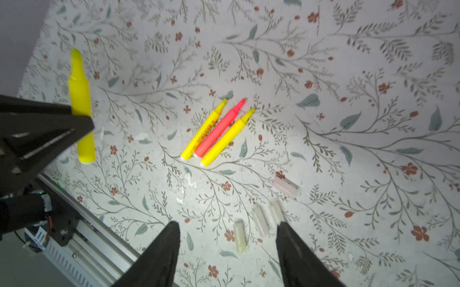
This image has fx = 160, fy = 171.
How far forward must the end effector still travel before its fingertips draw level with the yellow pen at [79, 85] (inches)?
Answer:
3.8 inches in the pointing direction.
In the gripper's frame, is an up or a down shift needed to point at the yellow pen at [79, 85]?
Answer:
It's up in the gripper's frame.
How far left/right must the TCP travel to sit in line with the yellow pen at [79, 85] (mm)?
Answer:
Probably 138 millimetres left.
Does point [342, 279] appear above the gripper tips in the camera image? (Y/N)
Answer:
N.
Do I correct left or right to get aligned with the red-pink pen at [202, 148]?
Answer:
My answer: left.
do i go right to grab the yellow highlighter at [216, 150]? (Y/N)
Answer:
N.
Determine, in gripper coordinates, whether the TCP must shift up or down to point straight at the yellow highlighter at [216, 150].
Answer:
Shift down.
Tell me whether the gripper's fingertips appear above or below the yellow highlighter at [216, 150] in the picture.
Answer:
The gripper's fingertips appear below the yellow highlighter at [216, 150] in the picture.
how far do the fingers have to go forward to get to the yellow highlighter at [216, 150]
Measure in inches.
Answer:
I'd say 6.6 inches.
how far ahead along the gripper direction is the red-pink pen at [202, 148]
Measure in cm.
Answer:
17.4 centimetres more.
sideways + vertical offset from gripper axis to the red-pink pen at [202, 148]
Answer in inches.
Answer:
Go 1.6 inches left and 1.9 inches down.
